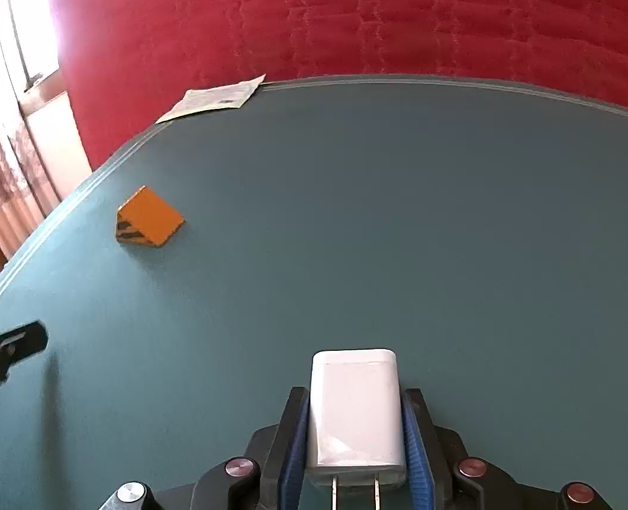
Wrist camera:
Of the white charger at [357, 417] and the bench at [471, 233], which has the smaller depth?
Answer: The white charger.
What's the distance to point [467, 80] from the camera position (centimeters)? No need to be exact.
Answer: About 40 cm.
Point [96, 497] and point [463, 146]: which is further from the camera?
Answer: Point [463, 146].
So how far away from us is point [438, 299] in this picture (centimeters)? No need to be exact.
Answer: About 16 cm.
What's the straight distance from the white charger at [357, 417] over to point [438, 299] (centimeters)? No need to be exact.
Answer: About 8 cm.
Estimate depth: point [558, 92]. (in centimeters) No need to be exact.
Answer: About 35 cm.
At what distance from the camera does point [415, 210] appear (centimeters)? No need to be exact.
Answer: About 21 cm.
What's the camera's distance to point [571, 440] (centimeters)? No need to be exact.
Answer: About 9 cm.
